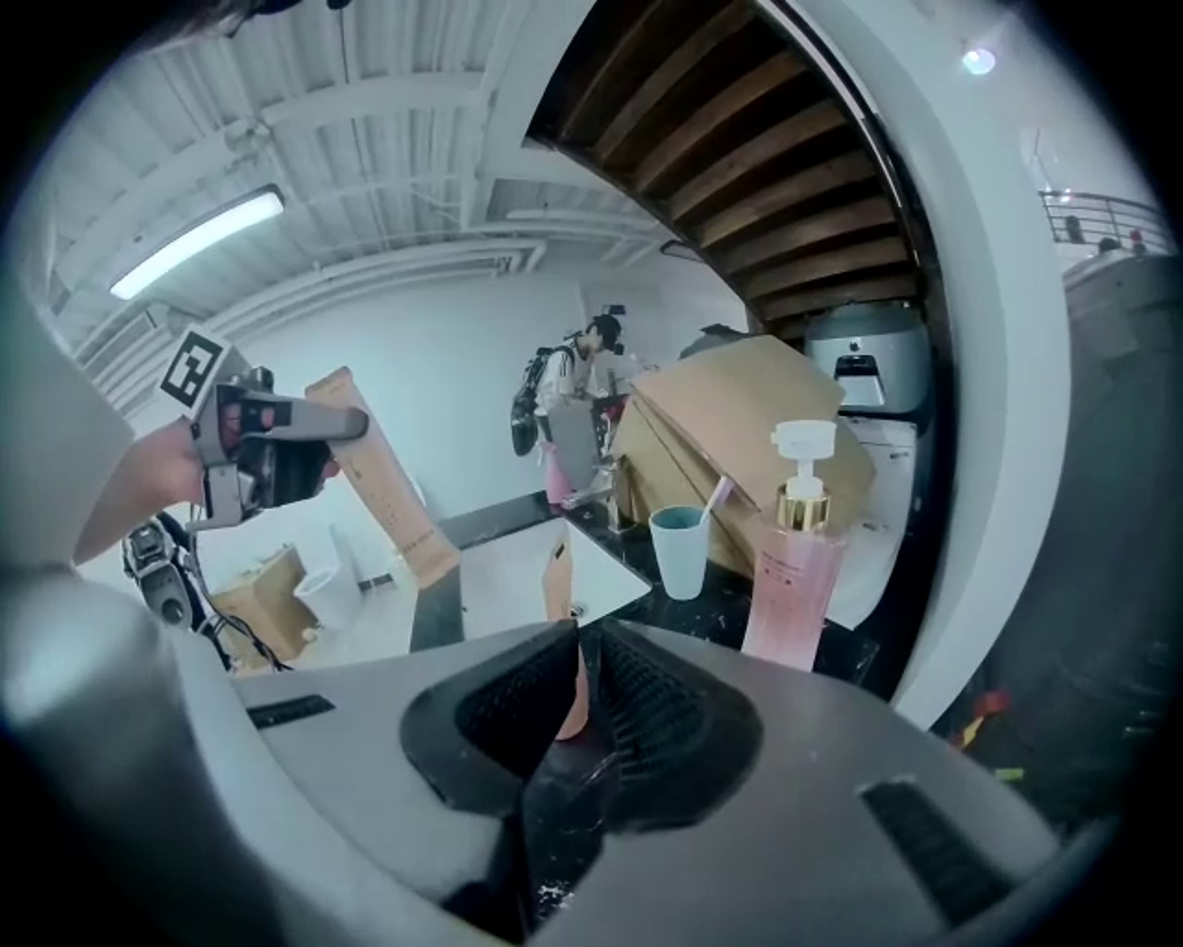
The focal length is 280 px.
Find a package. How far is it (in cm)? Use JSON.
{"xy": [389, 500], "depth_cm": 21.1}
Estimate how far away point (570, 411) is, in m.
1.127
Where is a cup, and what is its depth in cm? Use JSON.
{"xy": [681, 552], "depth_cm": 35.3}
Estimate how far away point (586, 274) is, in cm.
261.4
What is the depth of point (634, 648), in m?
0.085
